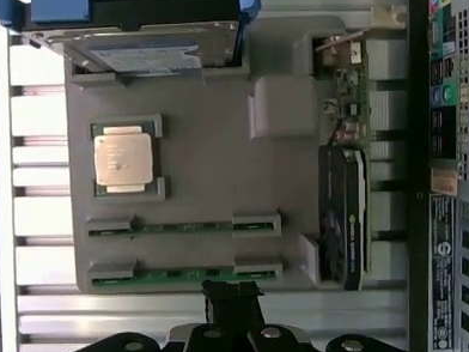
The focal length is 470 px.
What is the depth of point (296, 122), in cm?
22.7
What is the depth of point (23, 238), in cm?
38.0
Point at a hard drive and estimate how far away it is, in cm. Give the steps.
Location: (132, 29)
Edges: (7, 27), (247, 25)
Size in the image = √((247 − 7)² + (27 − 25)²) = 240 px
Actual size ≈ 11.1 cm
Distance = focal length × actual size ÷ size in the image = 470 × 11.1 ÷ 240 = 21.7 cm
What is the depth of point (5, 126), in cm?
37.3
